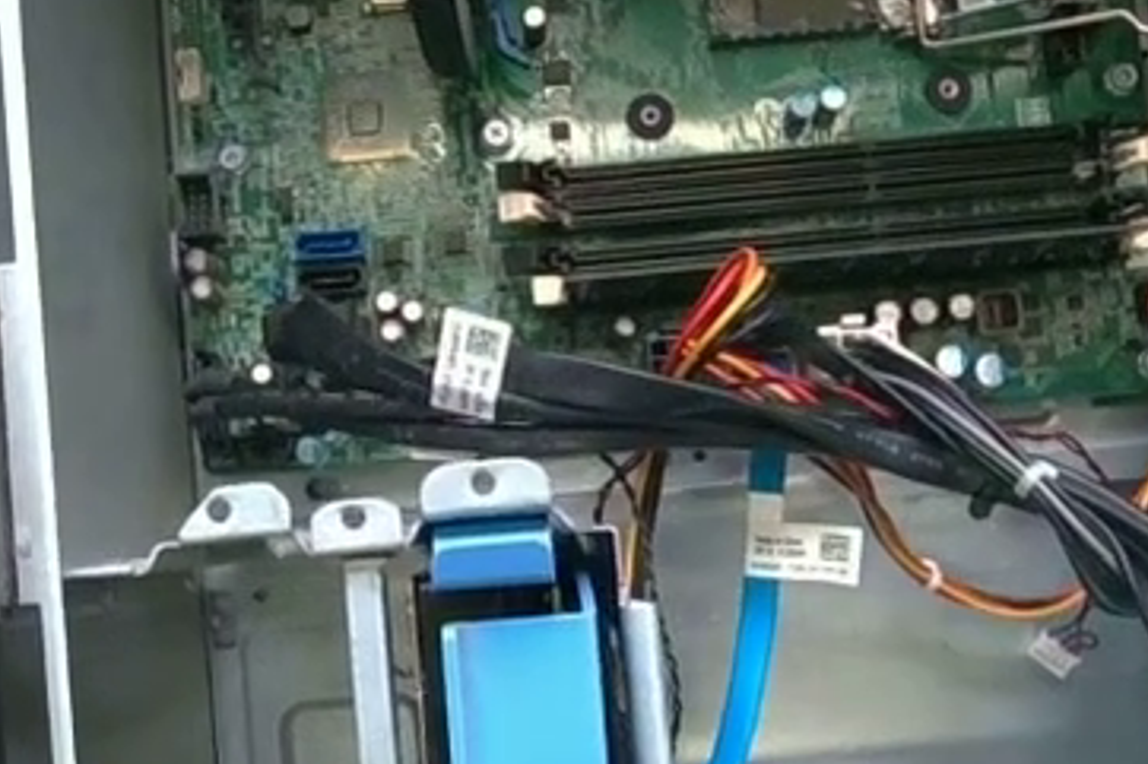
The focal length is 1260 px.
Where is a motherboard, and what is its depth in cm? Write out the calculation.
Pixel: (781, 11)
Edge pixels: (169, 49), (1140, 49)
Apparent span = 1140 - 169 = 971 px
Physical span ~ 24.3 cm
Depth = focal length * physical span / apparent span = 1260 * 24.3 / 971 = 31.5 cm
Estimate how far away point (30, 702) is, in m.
0.160
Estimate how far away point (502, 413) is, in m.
0.244
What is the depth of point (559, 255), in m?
0.299
